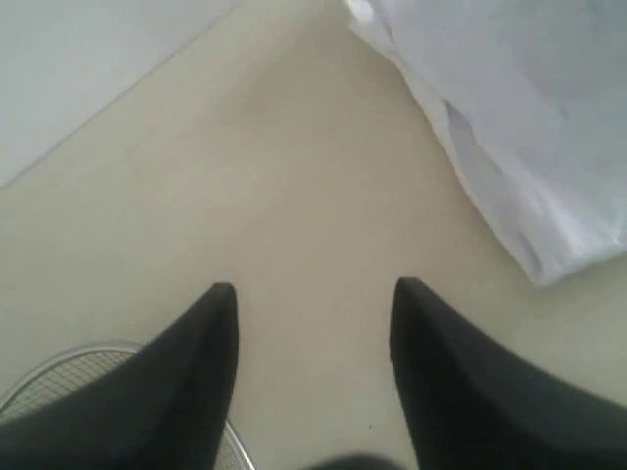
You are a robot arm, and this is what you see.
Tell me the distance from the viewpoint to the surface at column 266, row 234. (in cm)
It's 37.7cm away.

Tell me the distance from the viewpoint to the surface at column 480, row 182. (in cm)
It's 35.7cm away.

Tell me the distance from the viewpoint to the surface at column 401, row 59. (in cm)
It's 40.7cm away.

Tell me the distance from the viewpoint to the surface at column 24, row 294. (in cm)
It's 40.2cm away.

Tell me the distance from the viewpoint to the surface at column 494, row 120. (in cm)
It's 37.1cm away.

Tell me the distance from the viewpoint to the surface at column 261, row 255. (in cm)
It's 37.2cm away.

